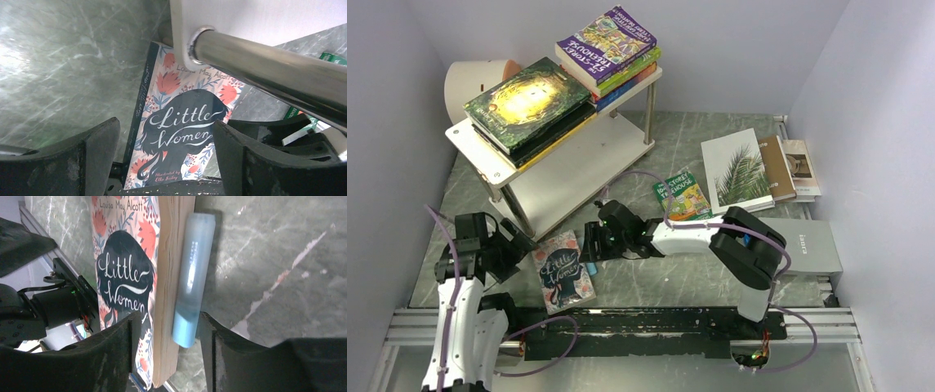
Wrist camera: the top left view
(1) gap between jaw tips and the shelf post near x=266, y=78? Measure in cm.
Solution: 8.5
